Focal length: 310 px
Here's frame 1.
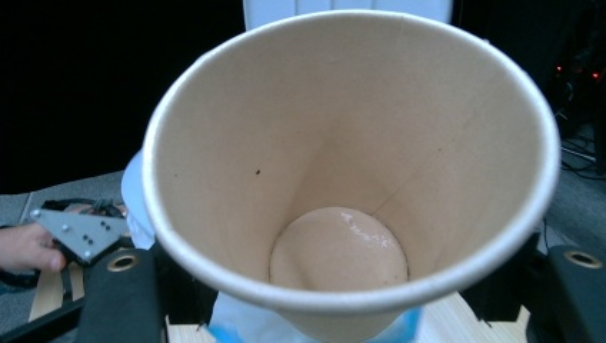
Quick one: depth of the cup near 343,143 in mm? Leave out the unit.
132
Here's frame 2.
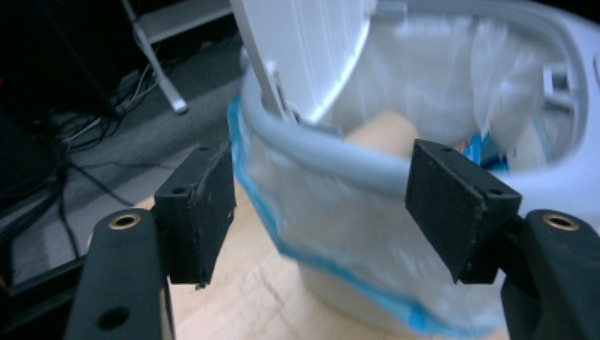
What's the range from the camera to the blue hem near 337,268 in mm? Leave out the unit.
179
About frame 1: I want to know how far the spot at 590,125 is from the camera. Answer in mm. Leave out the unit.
1780
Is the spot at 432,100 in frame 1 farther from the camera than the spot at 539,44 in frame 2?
no
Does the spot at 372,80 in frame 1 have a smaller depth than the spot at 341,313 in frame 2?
yes
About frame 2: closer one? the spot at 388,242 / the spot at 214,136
spot at 388,242
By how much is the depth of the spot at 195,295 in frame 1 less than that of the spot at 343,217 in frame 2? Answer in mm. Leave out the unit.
83
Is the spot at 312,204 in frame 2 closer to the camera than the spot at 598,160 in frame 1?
yes
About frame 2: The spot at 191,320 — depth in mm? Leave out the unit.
333
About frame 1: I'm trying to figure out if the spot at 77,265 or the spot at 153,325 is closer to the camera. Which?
spot at 153,325
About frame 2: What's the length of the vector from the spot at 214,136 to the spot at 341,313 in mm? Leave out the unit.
1395
